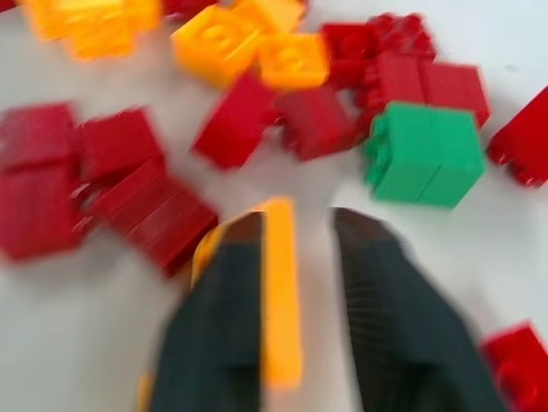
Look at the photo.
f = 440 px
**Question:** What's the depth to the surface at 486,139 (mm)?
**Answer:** 211 mm or so.

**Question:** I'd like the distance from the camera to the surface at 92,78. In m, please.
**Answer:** It's about 0.206 m away.

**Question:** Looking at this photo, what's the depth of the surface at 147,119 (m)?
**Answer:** 0.175 m, roughly.

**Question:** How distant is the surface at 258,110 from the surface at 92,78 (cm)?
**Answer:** Approximately 8.7 cm.

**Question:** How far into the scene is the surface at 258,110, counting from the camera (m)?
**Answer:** It's 0.178 m away.

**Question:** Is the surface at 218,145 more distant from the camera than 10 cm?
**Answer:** Yes.

